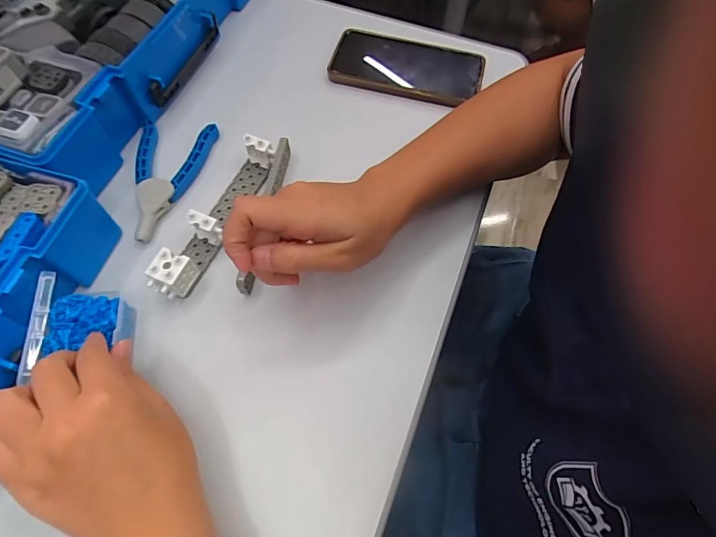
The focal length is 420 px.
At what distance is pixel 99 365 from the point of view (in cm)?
24.5

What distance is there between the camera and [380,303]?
0.352 metres

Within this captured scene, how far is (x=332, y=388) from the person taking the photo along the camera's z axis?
317 mm

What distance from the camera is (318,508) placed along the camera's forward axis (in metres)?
0.281

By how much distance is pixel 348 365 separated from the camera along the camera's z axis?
32.5 centimetres

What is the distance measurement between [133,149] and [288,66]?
0.203 metres

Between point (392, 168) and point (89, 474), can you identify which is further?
point (392, 168)

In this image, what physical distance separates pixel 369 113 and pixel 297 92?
0.328 feet

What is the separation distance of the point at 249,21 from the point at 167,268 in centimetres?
33.0

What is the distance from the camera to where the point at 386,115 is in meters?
0.452

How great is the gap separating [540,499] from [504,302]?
23.9 cm

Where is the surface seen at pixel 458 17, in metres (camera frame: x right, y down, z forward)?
(0.210, -0.522, 0.879)

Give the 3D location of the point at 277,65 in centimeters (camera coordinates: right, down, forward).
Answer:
(-9.3, -23.4, 48.8)

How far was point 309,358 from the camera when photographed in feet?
1.072

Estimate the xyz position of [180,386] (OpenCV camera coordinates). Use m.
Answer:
(-0.129, 0.086, 0.309)

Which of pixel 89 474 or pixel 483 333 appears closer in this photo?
pixel 89 474

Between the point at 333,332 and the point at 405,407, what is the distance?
0.080 m

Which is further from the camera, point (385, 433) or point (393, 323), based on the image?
point (393, 323)

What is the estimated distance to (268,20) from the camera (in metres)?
0.497

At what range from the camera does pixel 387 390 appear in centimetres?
31.5

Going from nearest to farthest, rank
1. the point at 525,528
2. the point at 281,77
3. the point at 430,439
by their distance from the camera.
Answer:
the point at 525,528 < the point at 430,439 < the point at 281,77

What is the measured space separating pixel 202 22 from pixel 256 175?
0.180 meters

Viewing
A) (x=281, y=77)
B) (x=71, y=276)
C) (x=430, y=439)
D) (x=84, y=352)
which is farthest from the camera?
(x=281, y=77)
